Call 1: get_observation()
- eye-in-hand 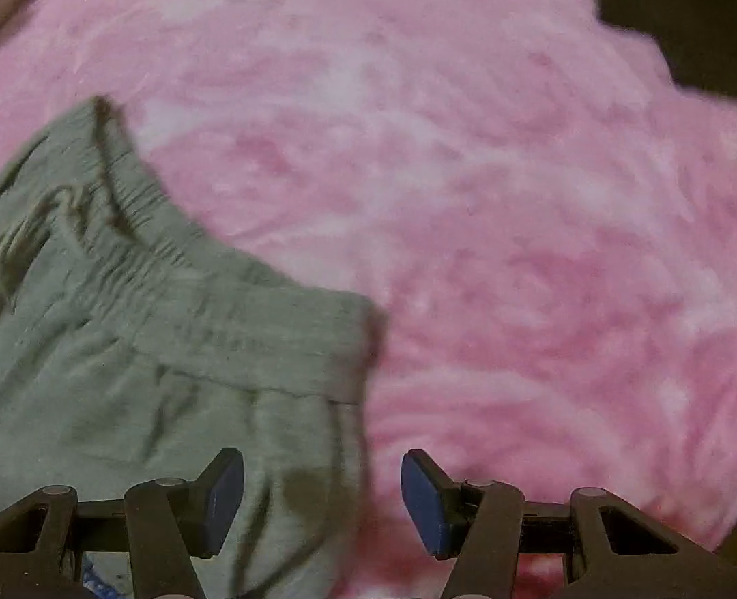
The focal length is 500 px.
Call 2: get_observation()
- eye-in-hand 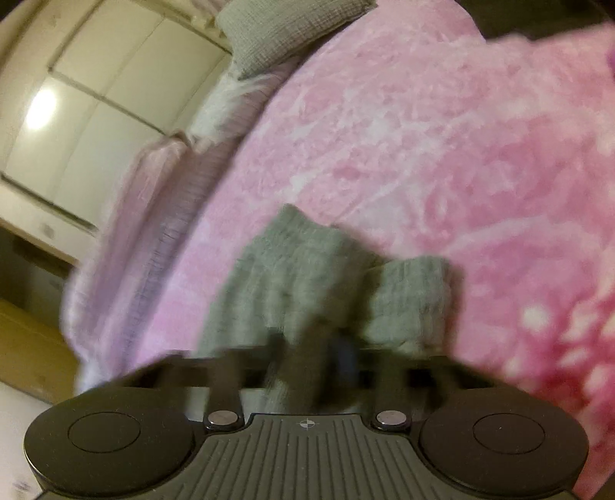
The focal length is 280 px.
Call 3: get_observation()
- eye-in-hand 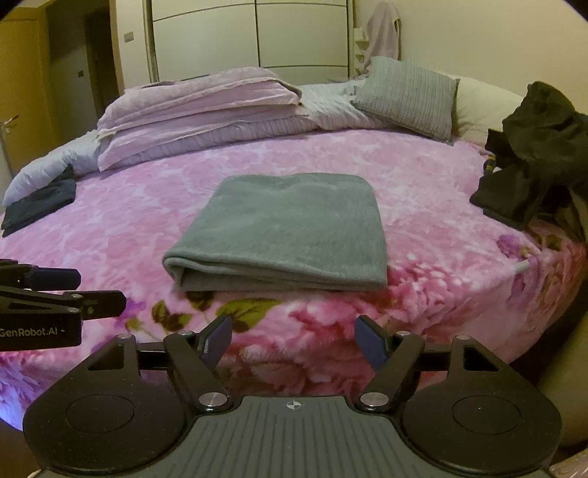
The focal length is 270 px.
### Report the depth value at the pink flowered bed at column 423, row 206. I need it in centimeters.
Approximately 48.7 cm

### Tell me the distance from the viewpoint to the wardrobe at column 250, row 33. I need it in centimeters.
Approximately 177.9 cm

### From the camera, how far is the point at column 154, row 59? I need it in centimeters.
Approximately 172.2 cm

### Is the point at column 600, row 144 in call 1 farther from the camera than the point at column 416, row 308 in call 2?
Yep

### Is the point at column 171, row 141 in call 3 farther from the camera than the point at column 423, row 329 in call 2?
Yep

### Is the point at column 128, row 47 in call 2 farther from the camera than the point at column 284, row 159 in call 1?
Yep

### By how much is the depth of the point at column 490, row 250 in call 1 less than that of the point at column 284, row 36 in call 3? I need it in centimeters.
161.4 cm

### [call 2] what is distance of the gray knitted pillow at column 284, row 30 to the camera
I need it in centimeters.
Approximately 57.4 cm

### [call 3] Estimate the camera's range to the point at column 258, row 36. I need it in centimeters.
Approximately 181.4 cm

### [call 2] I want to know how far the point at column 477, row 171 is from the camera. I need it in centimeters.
Approximately 15.3 cm

